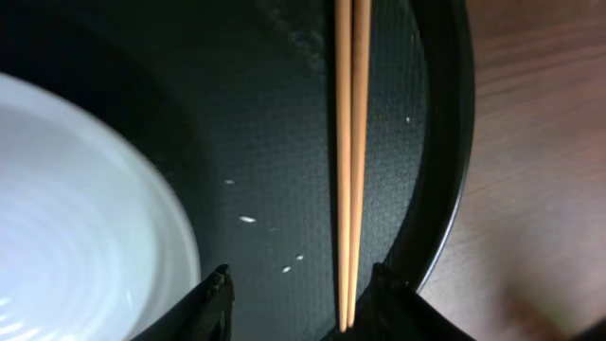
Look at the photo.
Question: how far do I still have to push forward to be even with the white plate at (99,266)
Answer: 0.044 metres

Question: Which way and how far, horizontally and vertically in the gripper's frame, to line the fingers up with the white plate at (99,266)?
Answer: left by 0.100 metres; down by 0.037 metres

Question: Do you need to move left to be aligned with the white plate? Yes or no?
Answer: yes

